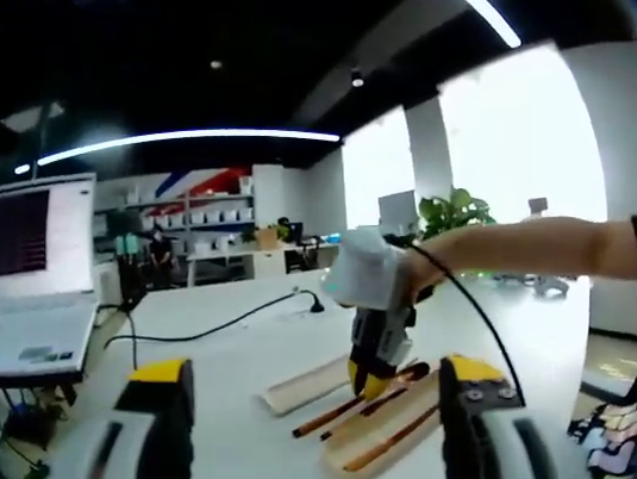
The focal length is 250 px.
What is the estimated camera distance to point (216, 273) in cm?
415.1

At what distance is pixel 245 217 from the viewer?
5.03m

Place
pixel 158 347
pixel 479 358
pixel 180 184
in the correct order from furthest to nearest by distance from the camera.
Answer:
pixel 180 184, pixel 158 347, pixel 479 358

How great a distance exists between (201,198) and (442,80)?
4574mm

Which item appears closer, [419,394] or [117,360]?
[419,394]

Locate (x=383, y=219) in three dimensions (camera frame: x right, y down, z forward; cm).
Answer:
(88.7, -27.1, 330.5)

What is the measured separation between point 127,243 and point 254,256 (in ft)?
6.47

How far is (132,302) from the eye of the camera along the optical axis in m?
2.93

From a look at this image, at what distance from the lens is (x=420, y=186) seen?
2.93 metres

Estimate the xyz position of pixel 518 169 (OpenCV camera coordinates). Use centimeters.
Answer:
(197.3, -72.0, 181.1)

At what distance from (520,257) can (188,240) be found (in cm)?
503.1

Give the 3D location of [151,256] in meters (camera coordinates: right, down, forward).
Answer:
(-2.846, 0.261, 3.573)

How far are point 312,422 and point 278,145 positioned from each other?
535.2 cm

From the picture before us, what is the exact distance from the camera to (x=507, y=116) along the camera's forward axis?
5.848ft

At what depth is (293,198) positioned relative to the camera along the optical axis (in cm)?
559.0

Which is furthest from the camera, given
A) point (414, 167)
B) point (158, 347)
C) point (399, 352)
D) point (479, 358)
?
point (414, 167)

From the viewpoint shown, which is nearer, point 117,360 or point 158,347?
point 117,360

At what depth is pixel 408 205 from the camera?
2797 mm

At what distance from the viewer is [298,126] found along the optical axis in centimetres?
394.0

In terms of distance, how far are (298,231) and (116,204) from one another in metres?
3.73

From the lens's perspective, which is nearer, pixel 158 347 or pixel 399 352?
pixel 399 352

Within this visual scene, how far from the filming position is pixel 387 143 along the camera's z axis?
137.55 inches

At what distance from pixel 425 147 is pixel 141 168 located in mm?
5125
